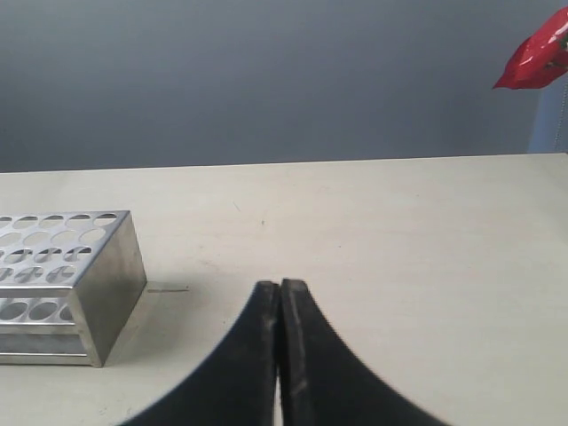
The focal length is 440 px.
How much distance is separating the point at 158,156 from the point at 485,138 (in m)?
0.73

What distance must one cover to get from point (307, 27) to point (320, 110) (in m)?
0.17

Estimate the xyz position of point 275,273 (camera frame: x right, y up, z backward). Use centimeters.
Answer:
(-0.8, -8.2, -45.0)

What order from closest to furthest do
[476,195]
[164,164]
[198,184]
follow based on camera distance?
[476,195] < [198,184] < [164,164]

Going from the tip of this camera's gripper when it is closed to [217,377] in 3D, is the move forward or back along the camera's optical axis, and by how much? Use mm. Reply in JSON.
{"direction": "back", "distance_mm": 49}

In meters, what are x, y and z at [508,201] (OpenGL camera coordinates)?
(0.281, -0.009, -0.551)

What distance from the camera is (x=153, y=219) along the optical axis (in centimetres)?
56.5

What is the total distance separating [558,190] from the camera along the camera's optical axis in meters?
0.56

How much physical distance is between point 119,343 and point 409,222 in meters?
0.34

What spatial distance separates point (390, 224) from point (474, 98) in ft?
1.71

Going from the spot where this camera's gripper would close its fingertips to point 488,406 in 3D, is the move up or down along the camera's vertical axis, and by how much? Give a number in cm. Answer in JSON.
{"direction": "down", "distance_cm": 11.6}

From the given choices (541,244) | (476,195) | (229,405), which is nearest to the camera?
(229,405)

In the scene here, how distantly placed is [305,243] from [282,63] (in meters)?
0.52

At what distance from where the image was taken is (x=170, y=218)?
1.853 feet

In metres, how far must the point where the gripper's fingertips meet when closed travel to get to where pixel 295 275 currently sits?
0.33

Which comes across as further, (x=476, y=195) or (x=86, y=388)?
(x=476, y=195)

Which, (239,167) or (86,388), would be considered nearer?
(86,388)

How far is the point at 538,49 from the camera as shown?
0.61 m

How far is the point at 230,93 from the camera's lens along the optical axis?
37.03 inches

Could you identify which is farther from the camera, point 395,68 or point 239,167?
point 395,68

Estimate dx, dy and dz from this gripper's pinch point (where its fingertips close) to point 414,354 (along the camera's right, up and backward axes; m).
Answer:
(0.106, -0.096, -0.231)

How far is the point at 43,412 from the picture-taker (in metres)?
0.33

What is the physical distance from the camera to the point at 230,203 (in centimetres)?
58.9

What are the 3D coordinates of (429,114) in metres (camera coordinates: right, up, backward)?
(0.309, 0.169, -0.928)

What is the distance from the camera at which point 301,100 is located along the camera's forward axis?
93.8 cm

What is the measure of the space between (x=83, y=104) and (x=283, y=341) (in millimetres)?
1008

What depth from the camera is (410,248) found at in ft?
1.56
